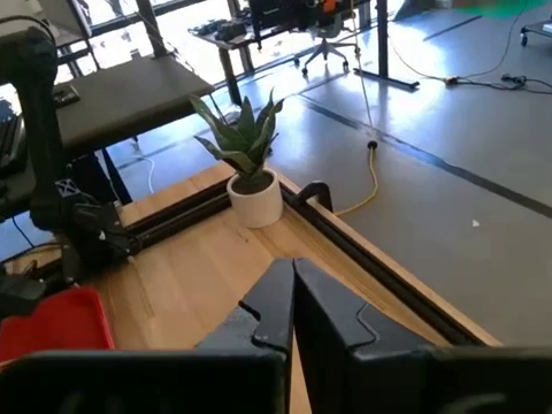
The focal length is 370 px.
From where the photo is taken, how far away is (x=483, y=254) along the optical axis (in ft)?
5.389

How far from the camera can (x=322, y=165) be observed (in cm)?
244.9

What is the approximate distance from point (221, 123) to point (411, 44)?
392.6cm

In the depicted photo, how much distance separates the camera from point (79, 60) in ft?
10.107

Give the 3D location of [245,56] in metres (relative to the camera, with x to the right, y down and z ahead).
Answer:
(-0.332, -1.615, 4.004)

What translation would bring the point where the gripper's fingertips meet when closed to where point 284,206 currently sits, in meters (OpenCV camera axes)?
(0.011, -0.020, 0.631)

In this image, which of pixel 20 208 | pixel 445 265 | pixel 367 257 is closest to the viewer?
pixel 367 257

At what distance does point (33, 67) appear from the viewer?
0.529 metres

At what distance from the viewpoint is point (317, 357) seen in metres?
0.077

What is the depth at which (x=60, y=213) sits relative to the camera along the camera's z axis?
58.7 centimetres

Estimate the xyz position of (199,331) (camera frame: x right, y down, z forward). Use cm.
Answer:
(-11.3, 18.3, 54.2)

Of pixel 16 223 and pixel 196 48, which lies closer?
pixel 16 223

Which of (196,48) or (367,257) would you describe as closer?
(367,257)

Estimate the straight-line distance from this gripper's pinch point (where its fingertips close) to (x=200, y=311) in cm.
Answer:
50.0

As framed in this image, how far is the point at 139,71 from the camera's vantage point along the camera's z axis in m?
1.203

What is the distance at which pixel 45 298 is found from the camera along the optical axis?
2.112 ft

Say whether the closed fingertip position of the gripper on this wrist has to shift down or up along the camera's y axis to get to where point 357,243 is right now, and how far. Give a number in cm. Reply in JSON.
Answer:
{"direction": "down", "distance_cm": 4.0}

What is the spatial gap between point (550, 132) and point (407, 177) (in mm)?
910

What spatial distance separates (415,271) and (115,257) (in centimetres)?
132.3

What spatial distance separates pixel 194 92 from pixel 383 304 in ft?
2.305

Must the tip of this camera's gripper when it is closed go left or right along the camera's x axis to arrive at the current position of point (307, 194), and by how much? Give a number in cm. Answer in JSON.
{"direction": "right", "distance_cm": 5.3}

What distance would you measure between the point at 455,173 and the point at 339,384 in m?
2.300

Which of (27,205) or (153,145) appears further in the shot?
(153,145)

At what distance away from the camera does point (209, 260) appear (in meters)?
0.659

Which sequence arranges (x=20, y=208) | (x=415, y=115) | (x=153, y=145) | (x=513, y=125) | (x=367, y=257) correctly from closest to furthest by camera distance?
(x=367, y=257) → (x=20, y=208) → (x=513, y=125) → (x=415, y=115) → (x=153, y=145)

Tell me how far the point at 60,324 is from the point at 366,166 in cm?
202.9

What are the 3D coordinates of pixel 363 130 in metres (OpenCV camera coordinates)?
(0.628, -0.549, 2.714)
